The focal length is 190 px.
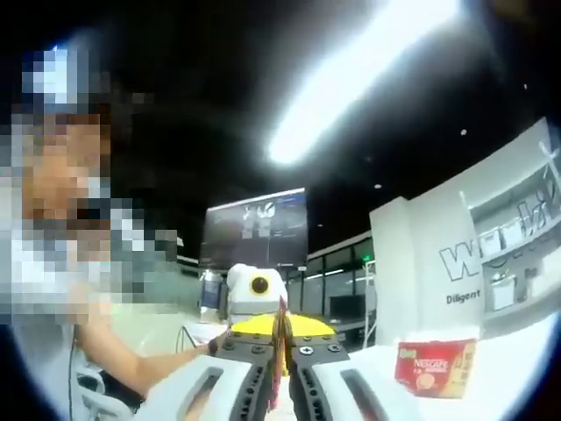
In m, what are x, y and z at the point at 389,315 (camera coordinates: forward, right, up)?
(2.139, 1.577, -1.288)

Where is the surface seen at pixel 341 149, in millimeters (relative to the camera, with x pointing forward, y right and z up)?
(1964, 708, 903)

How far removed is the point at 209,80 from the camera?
126.4 centimetres

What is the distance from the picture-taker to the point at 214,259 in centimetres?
88.1

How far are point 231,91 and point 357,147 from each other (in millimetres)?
1506

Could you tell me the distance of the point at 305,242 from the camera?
70.2 centimetres

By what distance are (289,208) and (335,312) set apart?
3.55 meters

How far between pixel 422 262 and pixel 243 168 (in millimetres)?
2874

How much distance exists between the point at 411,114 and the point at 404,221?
157.8cm

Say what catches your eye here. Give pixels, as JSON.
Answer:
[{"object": "white wall", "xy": [473, 255]}]

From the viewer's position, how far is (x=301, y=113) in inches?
59.41

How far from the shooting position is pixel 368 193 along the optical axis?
8.466 ft

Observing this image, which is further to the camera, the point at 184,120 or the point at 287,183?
the point at 287,183

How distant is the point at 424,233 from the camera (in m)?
2.14

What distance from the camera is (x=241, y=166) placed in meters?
2.35

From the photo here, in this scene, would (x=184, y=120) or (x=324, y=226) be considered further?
(x=324, y=226)

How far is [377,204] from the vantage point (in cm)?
279.7

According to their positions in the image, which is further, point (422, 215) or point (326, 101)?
point (422, 215)
